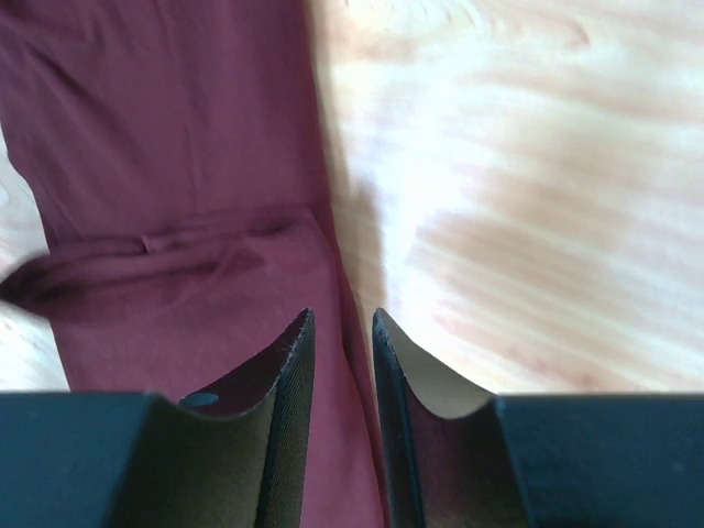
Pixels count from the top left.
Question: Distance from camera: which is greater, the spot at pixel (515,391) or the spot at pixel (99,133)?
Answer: Of the spot at pixel (515,391) and the spot at pixel (99,133), the camera is farther from the spot at pixel (99,133).

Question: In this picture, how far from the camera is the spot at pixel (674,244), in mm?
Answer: Relative to the camera, the spot at pixel (674,244) sits at a depth of 140 millimetres.

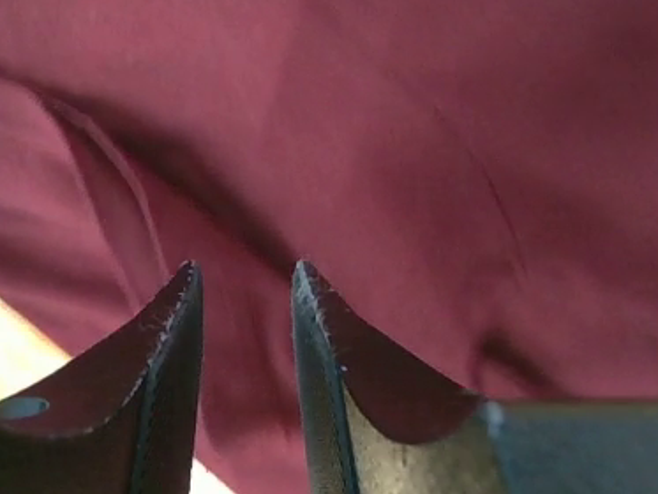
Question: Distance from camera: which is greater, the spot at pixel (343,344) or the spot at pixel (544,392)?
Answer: Of the spot at pixel (343,344) and the spot at pixel (544,392), the camera is farther from the spot at pixel (544,392).

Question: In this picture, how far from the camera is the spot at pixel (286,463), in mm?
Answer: Relative to the camera, the spot at pixel (286,463) sits at a depth of 216 millimetres.

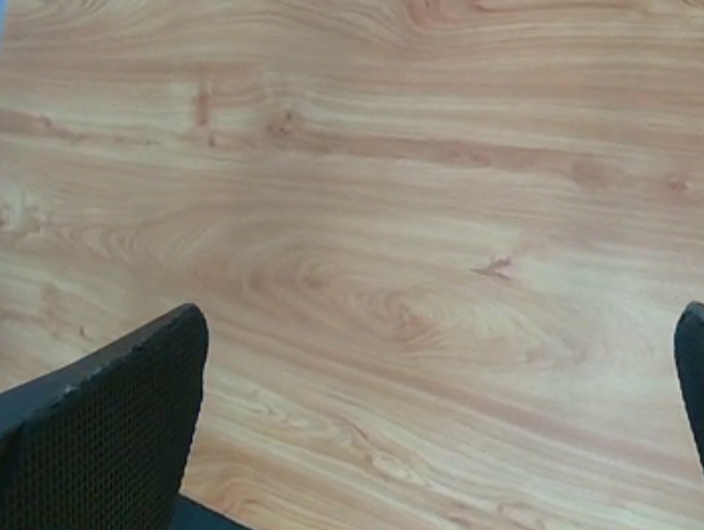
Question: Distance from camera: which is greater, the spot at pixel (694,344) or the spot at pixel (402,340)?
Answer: Of the spot at pixel (694,344) and the spot at pixel (402,340), the camera is farther from the spot at pixel (402,340).

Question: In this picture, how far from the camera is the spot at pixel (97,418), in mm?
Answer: Relative to the camera, the spot at pixel (97,418) sits at a depth of 108 millimetres.

